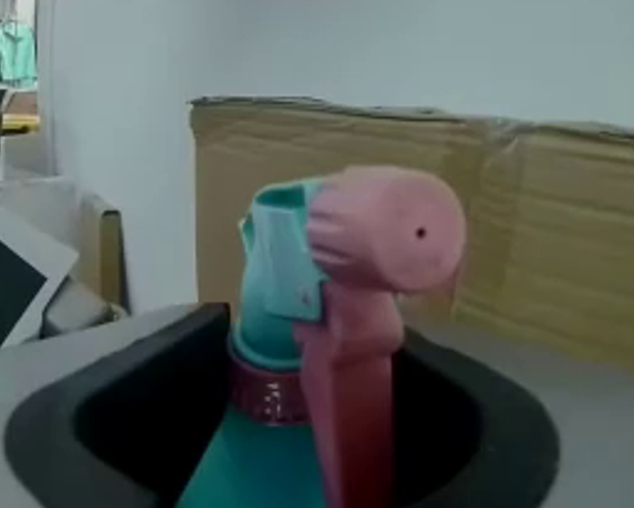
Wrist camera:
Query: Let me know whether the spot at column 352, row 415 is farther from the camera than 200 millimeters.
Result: no
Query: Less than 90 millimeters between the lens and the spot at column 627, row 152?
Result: no
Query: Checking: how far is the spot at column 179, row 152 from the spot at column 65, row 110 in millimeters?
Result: about 915 millimeters
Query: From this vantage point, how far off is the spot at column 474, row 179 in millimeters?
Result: about 179 millimeters
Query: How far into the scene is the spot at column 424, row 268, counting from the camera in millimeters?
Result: about 67 millimeters
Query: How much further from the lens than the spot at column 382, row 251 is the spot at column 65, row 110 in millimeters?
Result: about 932 millimeters
